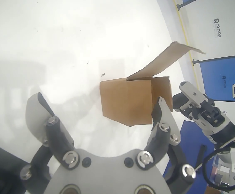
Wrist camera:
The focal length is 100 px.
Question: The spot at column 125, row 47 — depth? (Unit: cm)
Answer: 26.7 cm

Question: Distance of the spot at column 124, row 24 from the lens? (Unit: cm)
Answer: 26.0 cm

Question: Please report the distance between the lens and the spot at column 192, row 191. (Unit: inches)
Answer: 16.5 in

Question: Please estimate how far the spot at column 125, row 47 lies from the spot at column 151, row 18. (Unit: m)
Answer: 0.185 m

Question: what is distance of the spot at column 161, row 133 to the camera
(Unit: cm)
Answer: 8.2 cm

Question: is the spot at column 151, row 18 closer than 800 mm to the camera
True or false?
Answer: True

